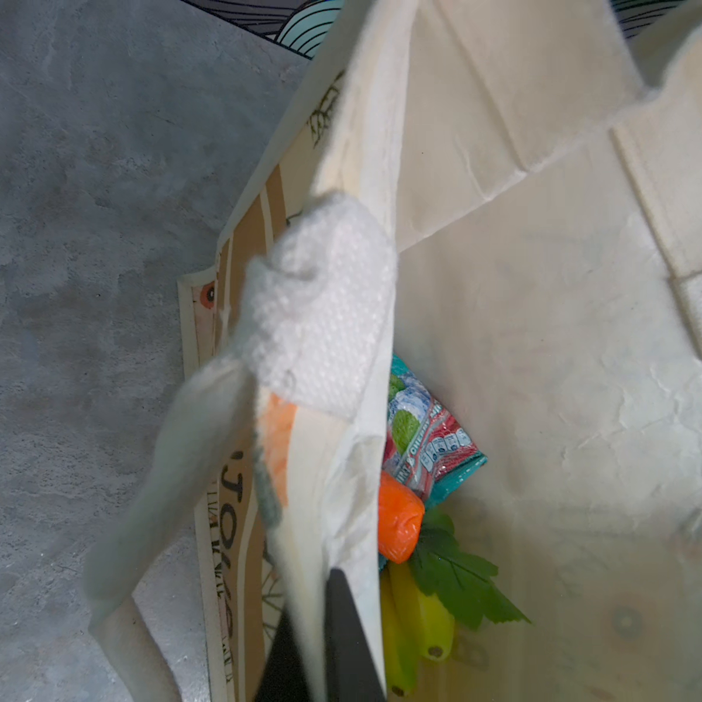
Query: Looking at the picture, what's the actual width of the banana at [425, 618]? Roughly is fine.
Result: 25 millimeters
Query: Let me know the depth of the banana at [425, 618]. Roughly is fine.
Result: 211 millimeters
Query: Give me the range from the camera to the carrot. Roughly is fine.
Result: 225 millimeters
